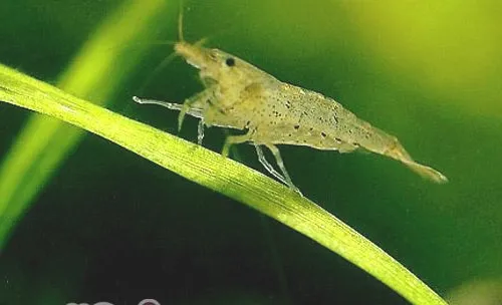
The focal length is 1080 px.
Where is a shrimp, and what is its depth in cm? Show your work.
Location: (275, 111)
Edge pixels: (134, 96), (444, 178)
Apparent size = sqrt((444 - 134)^2 + (178 - 96)^2) = 321 px
True size: about 2.6 cm
Distance = focal length * true size / apparent size = 1080 * 2.6 / 321 = 8.7 cm
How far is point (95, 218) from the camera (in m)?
0.090
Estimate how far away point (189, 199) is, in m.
0.090
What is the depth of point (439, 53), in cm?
9.1
